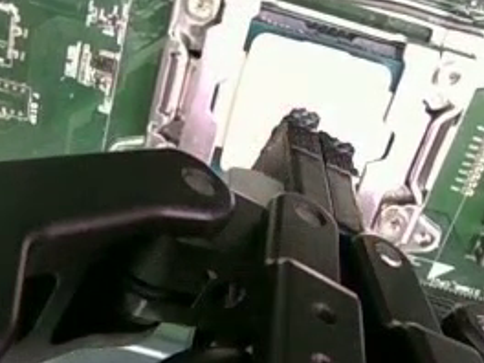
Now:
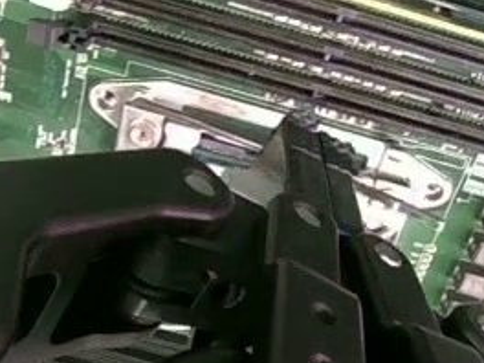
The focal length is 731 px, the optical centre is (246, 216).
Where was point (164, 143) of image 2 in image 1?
[222, 13]
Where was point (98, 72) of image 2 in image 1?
out of view
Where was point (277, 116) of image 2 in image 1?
out of view
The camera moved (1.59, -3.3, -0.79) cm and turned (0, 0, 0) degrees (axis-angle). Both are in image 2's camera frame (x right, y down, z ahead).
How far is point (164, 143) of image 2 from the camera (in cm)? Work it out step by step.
Match in image 1: (222, 13)
Lens distortion: small
Without the rotation = (222, 13) rotated by (0, 0, 0) degrees = (222, 13)
Disparity in y = 13 - 143 = -130 px
Pixels from centre = 13 - 216 = -203 px
Depth = (focal length * move down - pixels from centre * move ahead) / disparity = (731 * (-3.3) - (-203) * (-0.79)) / (-130) = (-2412.3 - 160.37) / (-130) = -2572.67 / (-130) = 19.8 cm
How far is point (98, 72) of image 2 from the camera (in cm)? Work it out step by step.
Match in image 1: out of view, so can't triangulate
Depth by eye ≈ 19.6 cm
